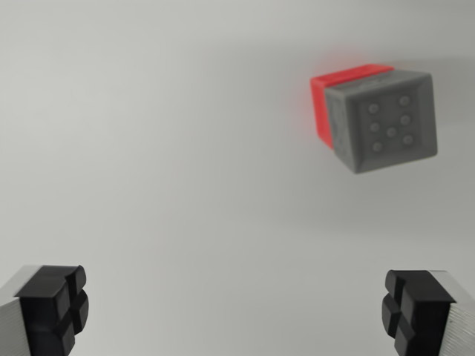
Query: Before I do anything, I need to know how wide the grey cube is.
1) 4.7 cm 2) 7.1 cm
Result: 2
